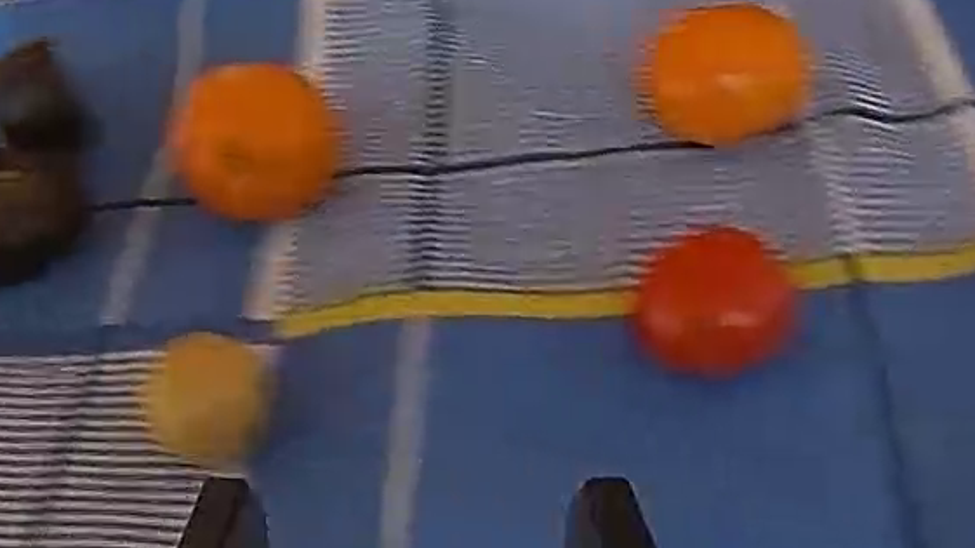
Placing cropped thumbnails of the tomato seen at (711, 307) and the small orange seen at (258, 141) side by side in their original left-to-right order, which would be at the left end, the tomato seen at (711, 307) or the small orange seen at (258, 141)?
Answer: The small orange.
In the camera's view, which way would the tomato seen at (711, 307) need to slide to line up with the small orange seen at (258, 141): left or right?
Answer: Left.
